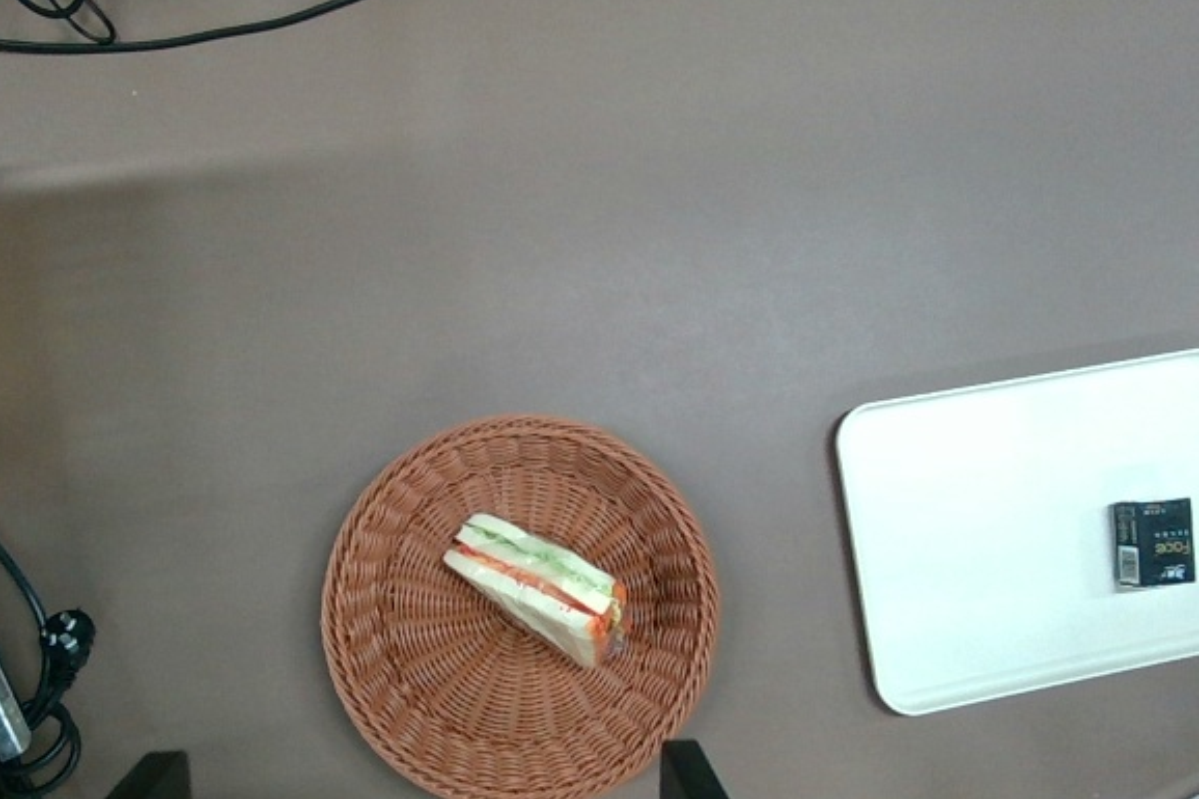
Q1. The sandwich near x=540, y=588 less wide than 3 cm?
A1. no

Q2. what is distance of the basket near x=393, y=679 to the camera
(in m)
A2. 0.618 m.

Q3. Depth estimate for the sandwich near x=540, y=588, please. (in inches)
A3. It's roughly 21.7 in from the lens.

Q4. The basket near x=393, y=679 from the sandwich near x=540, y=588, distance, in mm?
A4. Approximately 153 mm.

